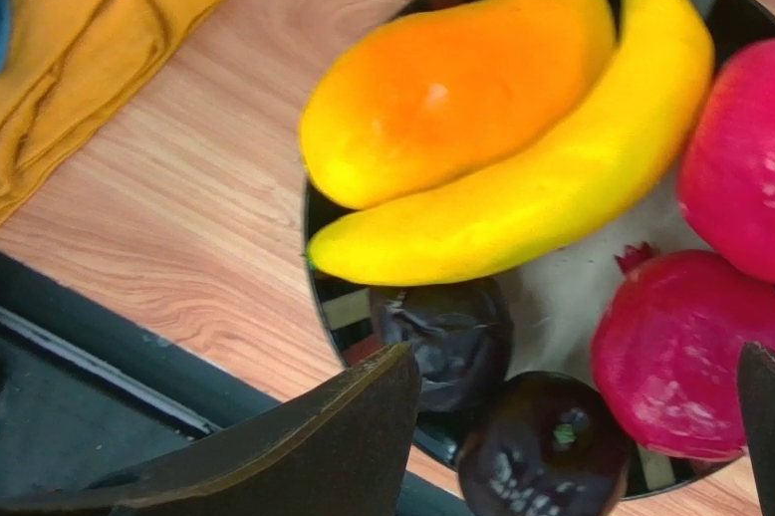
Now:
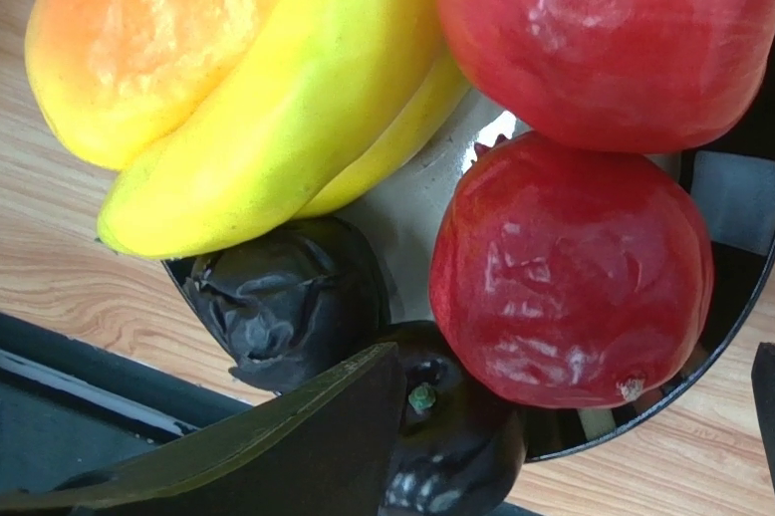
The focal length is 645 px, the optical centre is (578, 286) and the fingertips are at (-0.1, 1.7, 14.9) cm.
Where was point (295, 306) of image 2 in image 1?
[469, 343]
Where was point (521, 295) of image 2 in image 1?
[689, 368]
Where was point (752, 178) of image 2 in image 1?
out of view
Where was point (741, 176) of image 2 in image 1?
out of view
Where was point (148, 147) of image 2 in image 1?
[402, 197]
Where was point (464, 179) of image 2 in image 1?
[642, 274]
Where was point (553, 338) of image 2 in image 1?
[704, 403]
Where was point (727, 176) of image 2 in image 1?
out of view
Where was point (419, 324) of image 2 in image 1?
[553, 374]
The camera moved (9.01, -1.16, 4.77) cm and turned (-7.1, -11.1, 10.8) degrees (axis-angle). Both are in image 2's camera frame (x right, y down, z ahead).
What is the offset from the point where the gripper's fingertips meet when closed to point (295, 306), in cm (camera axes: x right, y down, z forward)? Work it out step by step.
Match in image 1: (469, 343)
Lens distortion: small
Without the rotation = (469, 343) rotated by (7.1, 11.1, -10.8) degrees = (599, 270)
Disparity in x = 599 - 295 = 304 px
Pixels from centre = 599 - 578 = 21 px
Depth = (focal length * move right - pixels from centre * move ahead) / disparity = (645 * 9.01 - 21 * 4.77) / 304 = (5811.45 - 100.17) / 304 = 5711.28 / 304 = 18.8 cm
Right of the camera = (x - centre x) * depth / focal length = (295 - 578) * 18.8 / 645 = -8.2 cm
Down from the camera = (y - centre y) * depth / focal length = (306 - 286) * 18.8 / 645 = 0.6 cm
Offset = (right, down, depth) - fingertips = (-8.2, 0.6, 18.8) - (-0.1, 1.7, 14.9) = (-8.1, -1.1, 3.9) cm
If I closed now, would that point be between the fingertips? no
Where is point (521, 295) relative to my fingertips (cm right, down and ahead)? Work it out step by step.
Match in image 1: (689, 368)
Lens distortion: small
Without the rotation = (689, 368) rotated by (7.1, 11.1, -10.8) degrees = (829, 255)
Disparity in x = 829 - 521 = 308 px
Pixels from centre = 829 - 578 = 251 px
Depth = (focal length * move right - pixels from centre * move ahead) / disparity = (645 * 9.01 - 251 * 4.77) / 308 = (5811.45 - 1197.27) / 308 = 4614.18 / 308 = 15.0 cm
Right of the camera = (x - centre x) * depth / focal length = (521 - 578) * 15.0 / 645 = -1.3 cm
Down from the camera = (y - centre y) * depth / focal length = (295 - 286) * 15.0 / 645 = 0.2 cm
Offset = (right, down, depth) - fingertips = (-1.3, 0.2, 15.0) - (-0.1, 1.7, 14.9) = (-1.2, -1.5, 0.1) cm
If I closed now, would that point be between the fingertips? maybe
